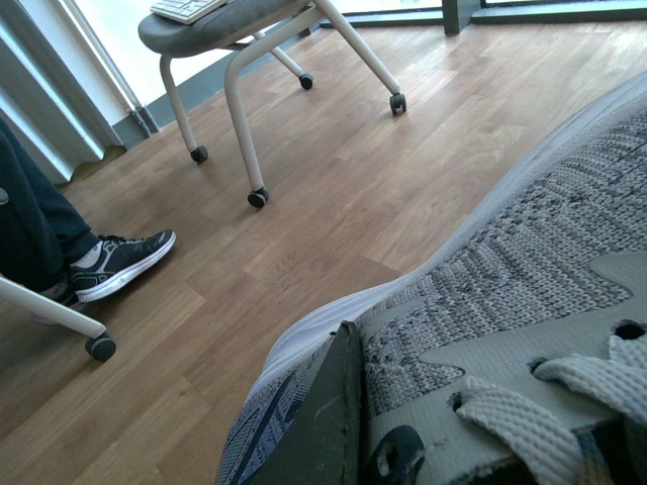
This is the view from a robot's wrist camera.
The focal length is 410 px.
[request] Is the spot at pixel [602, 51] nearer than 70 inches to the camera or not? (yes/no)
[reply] yes
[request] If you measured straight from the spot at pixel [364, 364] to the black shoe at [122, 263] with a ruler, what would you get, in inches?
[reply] 38.9 inches
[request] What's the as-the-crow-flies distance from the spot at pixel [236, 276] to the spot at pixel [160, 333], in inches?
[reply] 7.9 inches
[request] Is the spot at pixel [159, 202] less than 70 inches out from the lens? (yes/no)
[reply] yes
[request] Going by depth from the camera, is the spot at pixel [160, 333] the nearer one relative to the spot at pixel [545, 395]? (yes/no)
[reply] no
